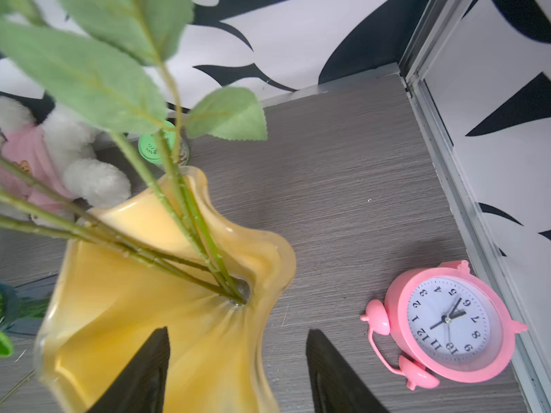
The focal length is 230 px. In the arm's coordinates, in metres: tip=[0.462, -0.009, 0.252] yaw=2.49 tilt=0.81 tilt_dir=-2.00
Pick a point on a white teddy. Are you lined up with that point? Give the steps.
White teddy: pixel (93, 181)
Where the gripper would land if lowered vertically: (288, 306)
Offset right in the picture ≈ -0.275 m
Offset up in the picture ≈ 0.163 m
Picture right, in the arm's axes = (cos(yaw), sin(yaw)) = (cos(2.49), sin(2.49)) = (-0.795, 0.606)
Picture up, in the arm's axes = (-sin(yaw), cos(yaw)) = (-0.606, -0.795)
Move = offset right * picture right + offset up * picture up = -0.275 * (-0.795, 0.606) + 0.163 * (-0.606, -0.795) = (0.120, -0.296) m
New position = tip + move = (0.462, -0.009) + (0.120, -0.296) = (0.582, -0.305) m
Distance to move = sqrt(0.120^2 + (-0.296)^2) = 0.319 m
Lined up (within 0.02 m)? 0.319 >= 0.02, so no
